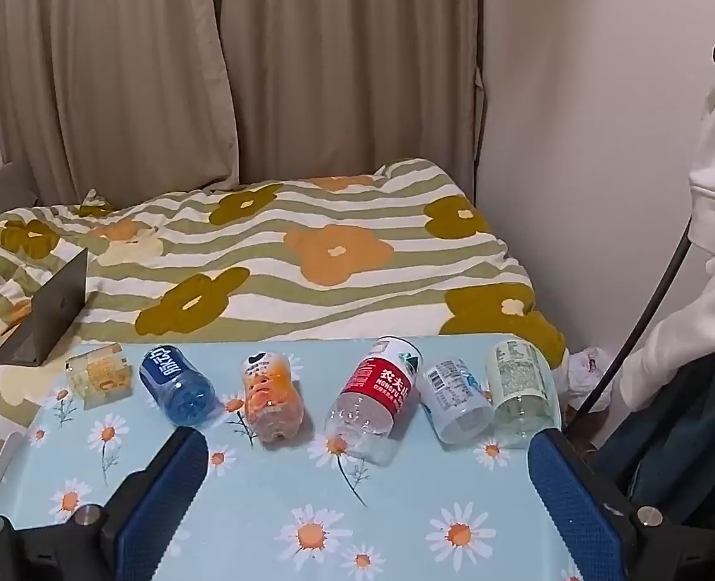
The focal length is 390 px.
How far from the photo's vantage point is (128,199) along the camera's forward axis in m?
1.57

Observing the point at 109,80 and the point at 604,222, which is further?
the point at 109,80

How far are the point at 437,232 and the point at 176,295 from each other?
0.74 metres

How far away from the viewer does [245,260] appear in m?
0.97

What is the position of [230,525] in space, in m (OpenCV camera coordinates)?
(-0.122, 0.219, 0.303)

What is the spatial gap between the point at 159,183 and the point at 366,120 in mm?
935

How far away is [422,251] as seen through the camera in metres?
1.01

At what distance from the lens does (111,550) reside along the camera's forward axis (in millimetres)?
50

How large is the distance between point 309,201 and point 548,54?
2.914 feet

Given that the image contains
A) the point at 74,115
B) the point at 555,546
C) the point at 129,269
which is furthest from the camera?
the point at 74,115

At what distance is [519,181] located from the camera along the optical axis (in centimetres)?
116.9

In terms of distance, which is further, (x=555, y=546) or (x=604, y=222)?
(x=604, y=222)

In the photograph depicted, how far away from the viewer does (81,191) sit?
1.51m

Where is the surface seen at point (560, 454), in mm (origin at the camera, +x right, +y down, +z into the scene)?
(53, 41, 84)

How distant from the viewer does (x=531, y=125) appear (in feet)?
3.34

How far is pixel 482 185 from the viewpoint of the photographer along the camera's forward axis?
4.887 feet

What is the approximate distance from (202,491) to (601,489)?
1.231 feet

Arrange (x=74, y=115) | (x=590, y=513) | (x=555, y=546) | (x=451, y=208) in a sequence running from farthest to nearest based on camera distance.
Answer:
(x=74, y=115) > (x=451, y=208) > (x=555, y=546) > (x=590, y=513)

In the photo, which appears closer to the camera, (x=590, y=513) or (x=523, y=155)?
(x=590, y=513)

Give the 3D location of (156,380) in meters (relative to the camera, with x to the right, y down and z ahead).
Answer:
(-0.227, 0.097, 0.385)

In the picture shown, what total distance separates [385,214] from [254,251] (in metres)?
0.44

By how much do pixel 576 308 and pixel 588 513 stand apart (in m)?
0.97

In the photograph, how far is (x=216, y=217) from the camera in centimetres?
129.3
